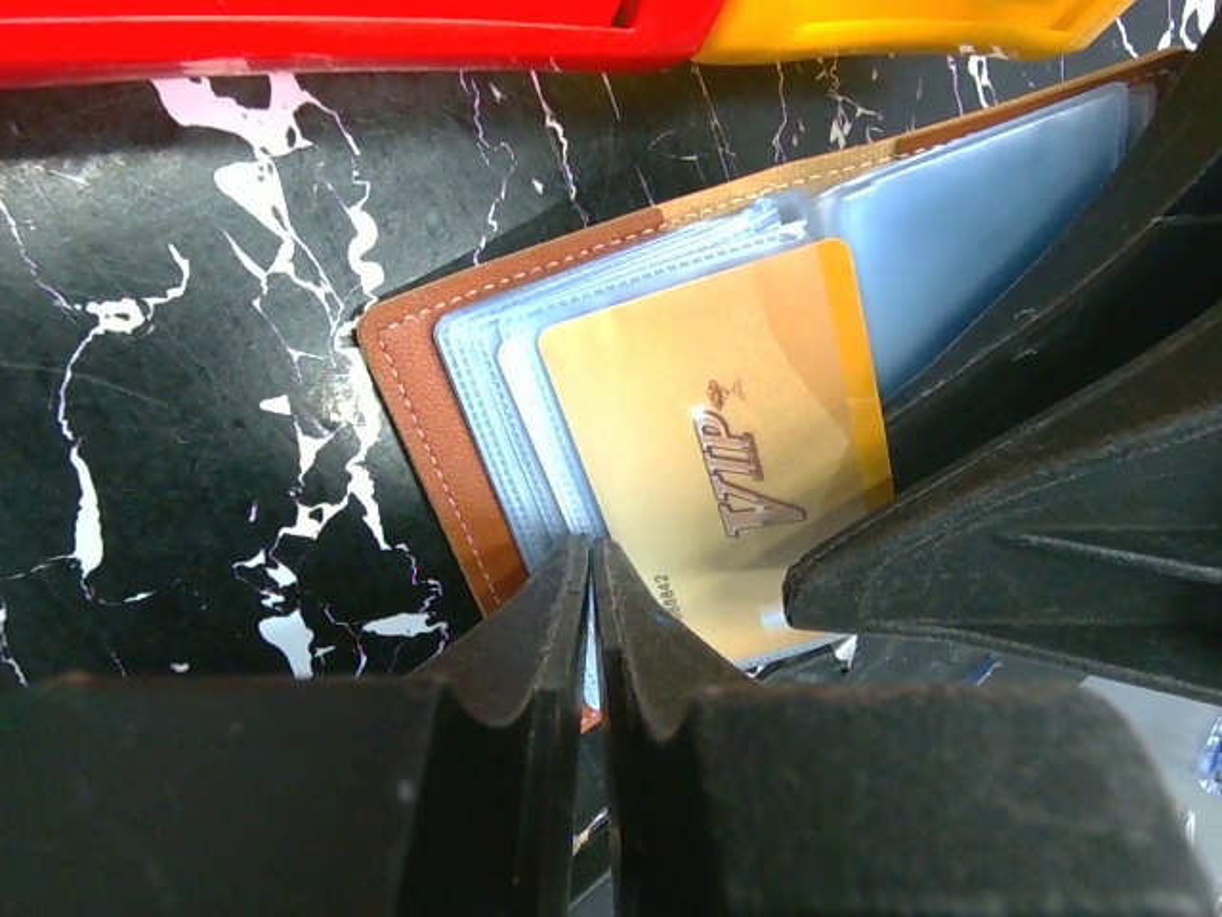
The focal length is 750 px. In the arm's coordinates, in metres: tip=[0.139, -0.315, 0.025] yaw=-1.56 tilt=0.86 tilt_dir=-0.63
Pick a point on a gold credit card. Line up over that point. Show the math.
Gold credit card: pixel (726, 459)
Going straight down, the gripper lands at: (587, 556)
Offset right in the image: about 0.017 m
Offset up in the image: about 0.022 m
Image right, in the arm's axes = (cos(yaw), sin(yaw)) = (cos(-1.56), sin(-1.56)) = (0.011, -1.000)
Image up, in the arm's axes = (-sin(yaw), cos(yaw)) = (1.000, 0.011)
Move = offset right * image right + offset up * image up = 0.017 * (0.011, -1.000) + 0.022 * (1.000, 0.011) = (0.022, -0.017) m
New position = tip + move = (0.139, -0.315) + (0.022, -0.017) = (0.161, -0.332) m
Distance to move = sqrt(0.022^2 + (-0.017)^2) = 0.028 m
Lined up to begin with (within 0.02 m)? 0.028 >= 0.02, so no
